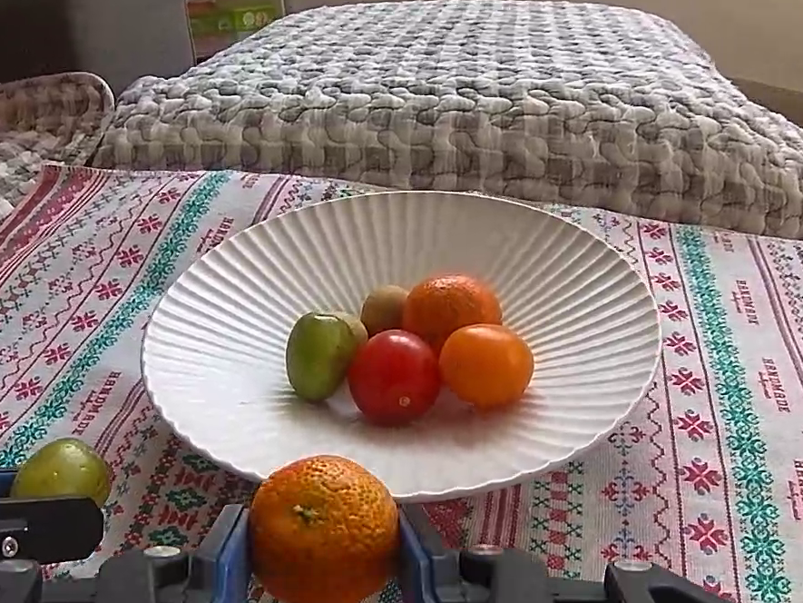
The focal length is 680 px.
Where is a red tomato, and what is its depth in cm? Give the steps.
Position in the image: (396, 369)
Opposite edges: (353, 397), (435, 356)
Apparent span = √((435 − 353)² + (397 − 356)²) = 92 px
True span ≈ 3.5 cm
Distance = focal length × true span / apparent span = 680 × 3.5 / 92 = 25.9 cm
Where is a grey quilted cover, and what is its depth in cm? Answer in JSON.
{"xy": [562, 103], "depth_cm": 41.7}
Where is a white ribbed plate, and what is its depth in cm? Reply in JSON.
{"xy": [214, 369], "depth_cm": 27.6}
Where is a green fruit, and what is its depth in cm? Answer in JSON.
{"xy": [63, 468], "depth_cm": 18.0}
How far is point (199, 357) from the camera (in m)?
0.28
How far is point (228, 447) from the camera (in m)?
0.22
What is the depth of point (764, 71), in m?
1.47
